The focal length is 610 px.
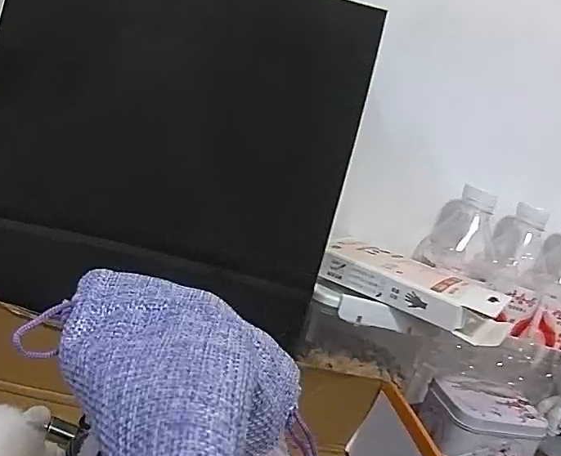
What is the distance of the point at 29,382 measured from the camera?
1.334 feet

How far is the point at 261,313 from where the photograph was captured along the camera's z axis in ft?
1.404

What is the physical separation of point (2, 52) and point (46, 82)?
38mm

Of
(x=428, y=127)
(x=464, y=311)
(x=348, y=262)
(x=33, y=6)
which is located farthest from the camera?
(x=428, y=127)

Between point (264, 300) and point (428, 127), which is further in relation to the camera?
point (428, 127)

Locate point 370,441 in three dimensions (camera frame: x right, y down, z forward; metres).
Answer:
(0.071, 0.157, 0.435)

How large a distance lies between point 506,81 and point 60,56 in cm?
39.5

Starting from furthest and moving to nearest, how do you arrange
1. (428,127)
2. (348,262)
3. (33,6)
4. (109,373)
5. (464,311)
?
(428,127) > (348,262) > (464,311) > (33,6) > (109,373)

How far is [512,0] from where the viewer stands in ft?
1.724

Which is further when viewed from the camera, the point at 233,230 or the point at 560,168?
the point at 560,168

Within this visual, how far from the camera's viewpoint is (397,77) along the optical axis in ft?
1.732

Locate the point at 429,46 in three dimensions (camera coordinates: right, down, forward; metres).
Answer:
(0.138, -0.165, 0.526)

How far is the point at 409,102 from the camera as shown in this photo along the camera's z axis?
1.755 ft

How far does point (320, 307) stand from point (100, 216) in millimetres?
170

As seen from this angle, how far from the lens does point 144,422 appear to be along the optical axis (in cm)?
12.1

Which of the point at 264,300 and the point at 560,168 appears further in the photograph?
the point at 560,168

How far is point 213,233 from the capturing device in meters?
0.413

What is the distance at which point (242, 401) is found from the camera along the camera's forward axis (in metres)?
0.134

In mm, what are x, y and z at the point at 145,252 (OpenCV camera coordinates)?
(-91, 16, 410)

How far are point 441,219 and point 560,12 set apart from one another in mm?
246

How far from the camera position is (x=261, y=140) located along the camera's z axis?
0.403m

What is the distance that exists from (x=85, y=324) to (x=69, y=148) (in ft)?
0.856

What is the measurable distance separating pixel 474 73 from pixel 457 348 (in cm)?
25.1
